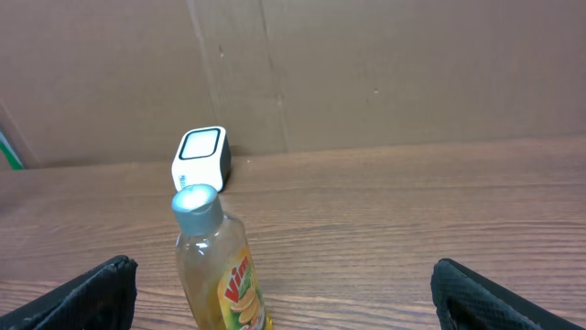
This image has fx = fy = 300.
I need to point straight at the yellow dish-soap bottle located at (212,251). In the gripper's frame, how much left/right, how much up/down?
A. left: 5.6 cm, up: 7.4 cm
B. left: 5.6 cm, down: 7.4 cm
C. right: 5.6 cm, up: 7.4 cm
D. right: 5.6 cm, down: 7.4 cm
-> B
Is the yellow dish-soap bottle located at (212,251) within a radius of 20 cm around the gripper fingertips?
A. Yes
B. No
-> A
